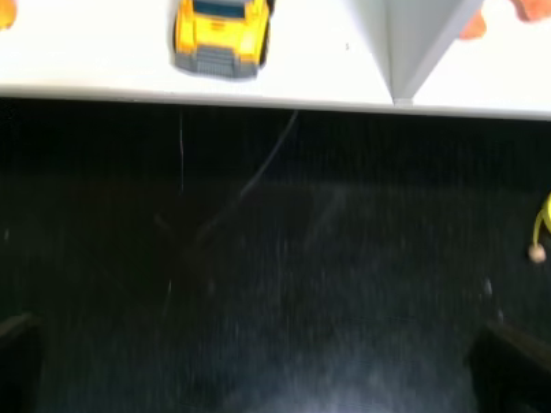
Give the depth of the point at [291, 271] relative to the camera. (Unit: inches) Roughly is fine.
~15 inches
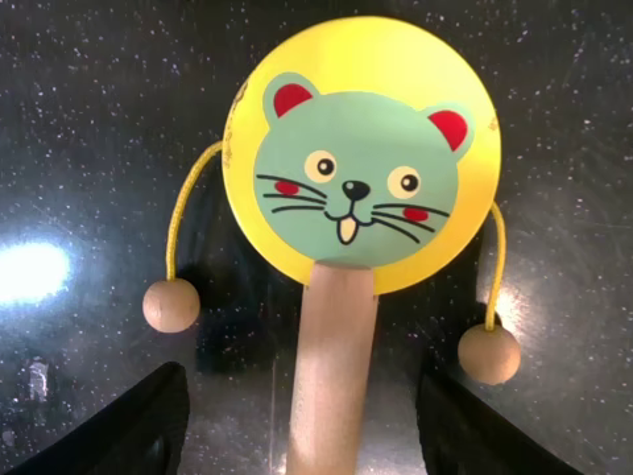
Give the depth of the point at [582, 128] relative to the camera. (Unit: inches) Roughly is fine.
~3 inches
